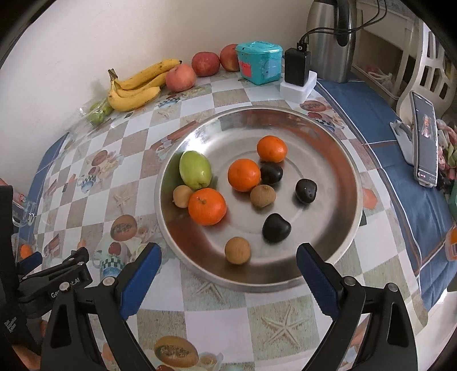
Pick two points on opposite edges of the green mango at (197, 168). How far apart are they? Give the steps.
True size ≈ 3.7 cm
Endpoints: (180, 174), (210, 164)
Size in the image = √((210 - 180)² + (174 - 164)²) = 32 px
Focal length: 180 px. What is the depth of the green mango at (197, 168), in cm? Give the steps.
Distance = focal length × true size / size in the image = 180 × 3.7 / 32 = 20.8 cm
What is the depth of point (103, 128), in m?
0.350
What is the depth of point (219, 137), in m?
0.241
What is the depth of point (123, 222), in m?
0.215
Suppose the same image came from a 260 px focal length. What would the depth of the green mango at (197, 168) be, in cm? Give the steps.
Distance = focal length × true size / size in the image = 260 × 3.7 / 32 = 30.1 cm
